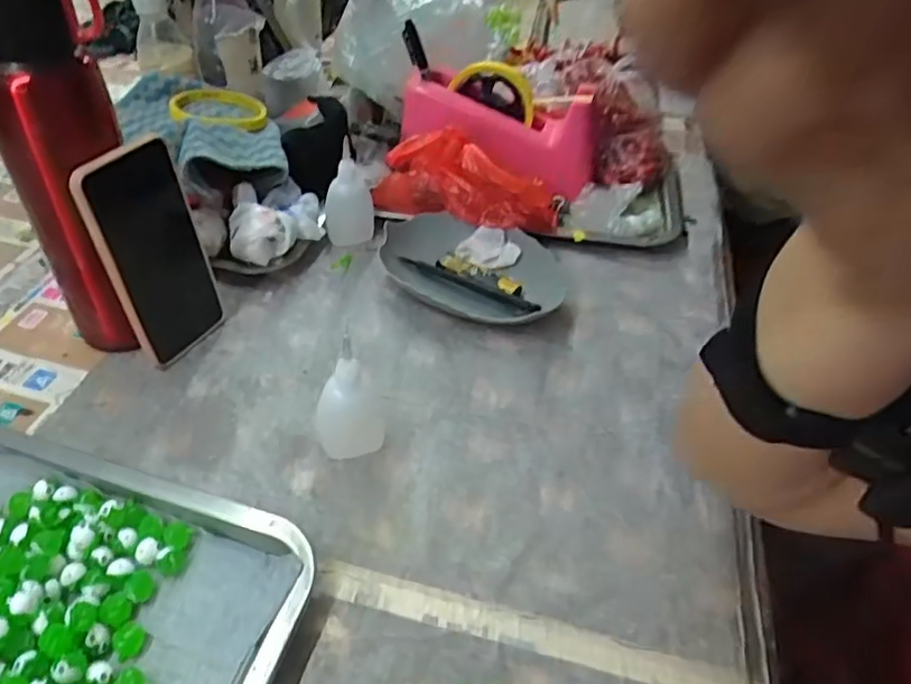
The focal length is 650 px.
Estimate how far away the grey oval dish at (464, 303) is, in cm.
56.7
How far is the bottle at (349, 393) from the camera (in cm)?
42.0
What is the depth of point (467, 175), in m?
0.571
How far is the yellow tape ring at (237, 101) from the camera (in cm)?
65.7
